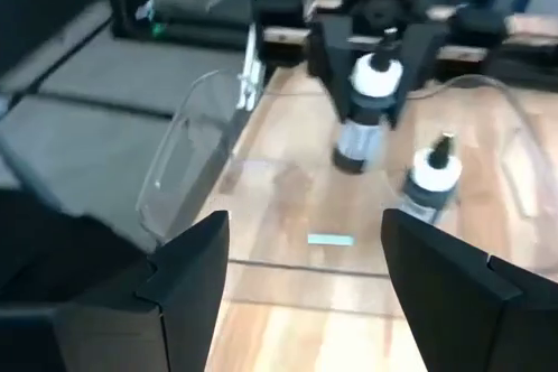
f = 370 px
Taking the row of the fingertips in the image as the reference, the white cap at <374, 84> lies above it.
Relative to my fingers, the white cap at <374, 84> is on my right.
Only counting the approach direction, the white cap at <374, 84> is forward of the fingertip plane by 13.8 centimetres.
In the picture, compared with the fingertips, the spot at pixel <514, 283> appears lower.
